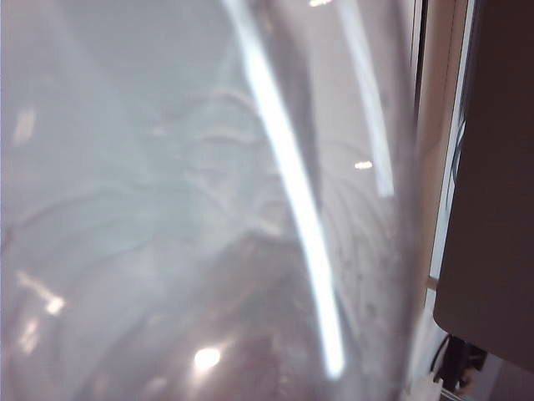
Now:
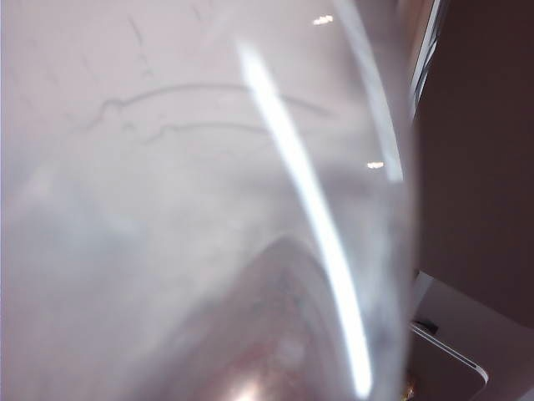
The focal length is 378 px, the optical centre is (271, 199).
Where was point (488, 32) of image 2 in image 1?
[514, 110]
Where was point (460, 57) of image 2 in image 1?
[490, 134]
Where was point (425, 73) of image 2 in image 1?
[458, 150]
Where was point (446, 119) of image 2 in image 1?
[487, 193]
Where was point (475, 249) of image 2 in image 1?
out of view
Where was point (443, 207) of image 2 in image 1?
[500, 281]
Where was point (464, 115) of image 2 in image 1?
[505, 188]
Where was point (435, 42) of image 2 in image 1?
[463, 122]
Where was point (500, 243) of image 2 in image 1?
out of view
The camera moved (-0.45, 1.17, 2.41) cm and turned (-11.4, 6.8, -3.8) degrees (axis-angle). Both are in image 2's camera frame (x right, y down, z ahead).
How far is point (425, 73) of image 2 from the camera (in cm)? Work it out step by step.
In image 1: (458, 150)
Lens distortion: small
Without the rotation = (458, 150) rotated by (11.4, -6.8, 3.8) degrees = (417, 86)
Shift in y = 86 - 73 = 13 px
Pixels from centre = 86 - 199 = -113 px
Depth = (focal length * move down - pixels from centre * move ahead) / shift = (378 * 1.17 - (-113) * 2.41) / 13 = (442.26 - (-272.33)) / 13 = 714.59 / 13 = 55.0 cm
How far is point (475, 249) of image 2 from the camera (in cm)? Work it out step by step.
In image 1: out of view, so can't triangulate
Estimated depth: about 64.7 cm
